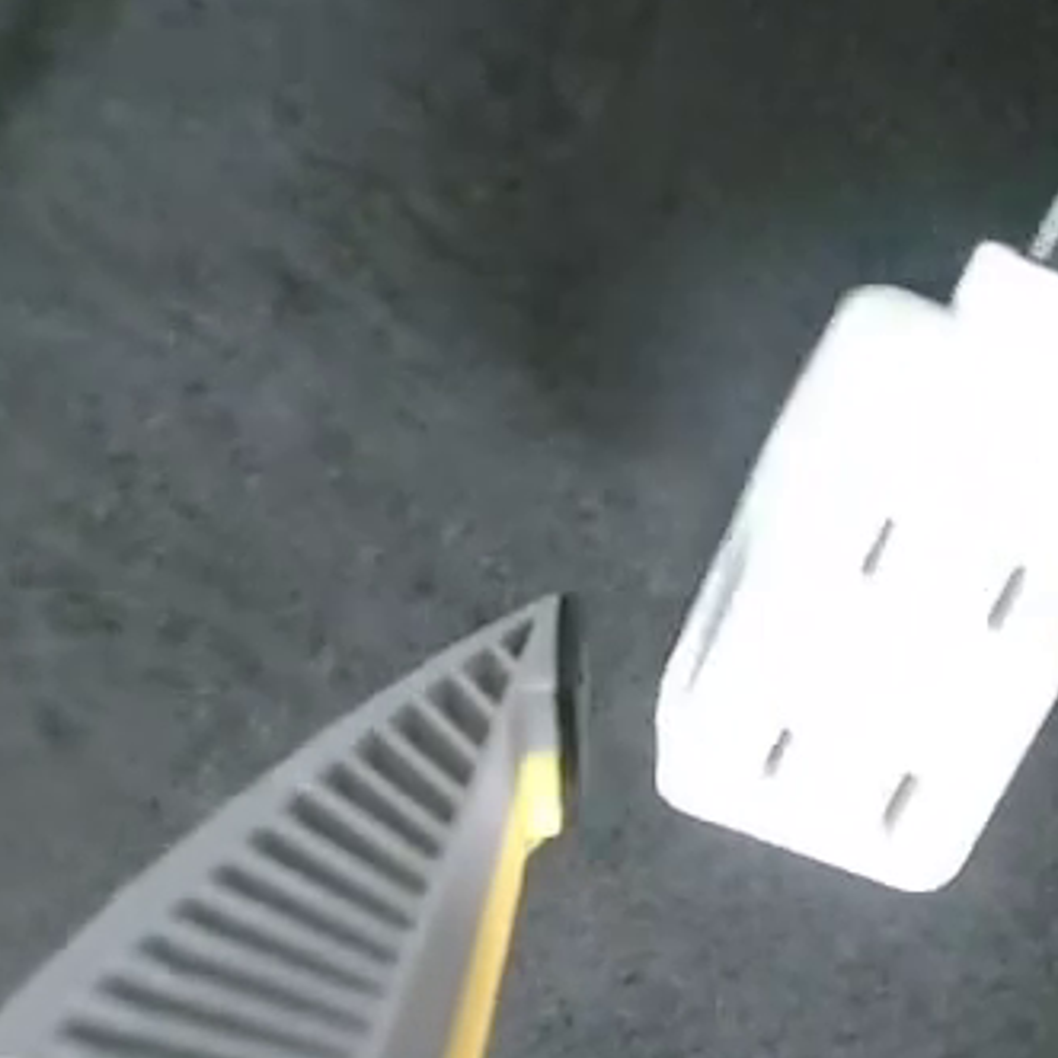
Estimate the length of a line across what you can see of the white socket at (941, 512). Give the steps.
Actual size ≈ 5.5 cm
Endpoints: (789, 849), (1051, 270)
Size in the image = √((1051 - 789)² + (849 - 270)²) = 636 px
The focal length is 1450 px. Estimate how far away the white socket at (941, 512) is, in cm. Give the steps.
Depth = focal length · actual size / size in the image = 1450 · 5.5 / 636 = 12.5 cm
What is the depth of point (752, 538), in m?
0.13
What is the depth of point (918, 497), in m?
0.12
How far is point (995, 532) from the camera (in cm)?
12.0
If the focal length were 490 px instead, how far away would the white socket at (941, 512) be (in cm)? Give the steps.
Depth = focal length · actual size / size in the image = 490 · 5.5 / 636 = 4.2 cm
